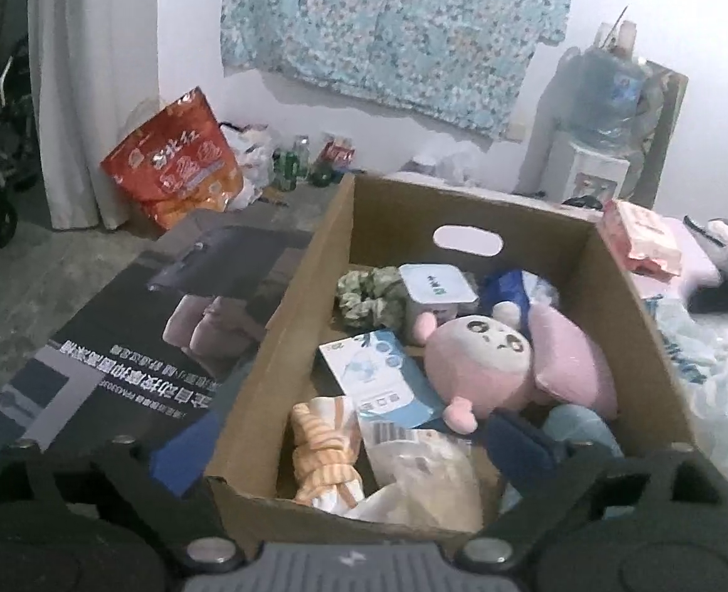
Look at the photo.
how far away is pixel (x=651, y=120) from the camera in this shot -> It's about 152.3cm away.
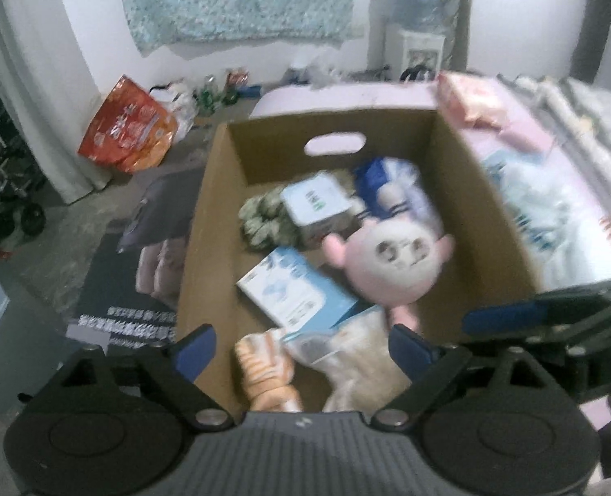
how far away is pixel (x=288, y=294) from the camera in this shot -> It's about 30.1cm away.
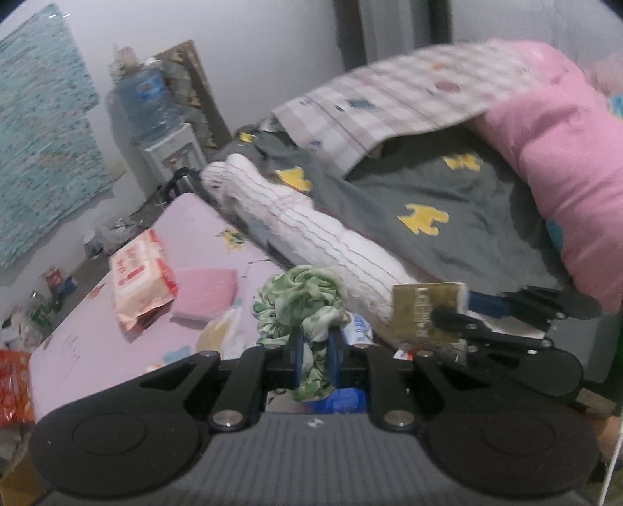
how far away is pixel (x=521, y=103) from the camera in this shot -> It's about 32.7cm away.
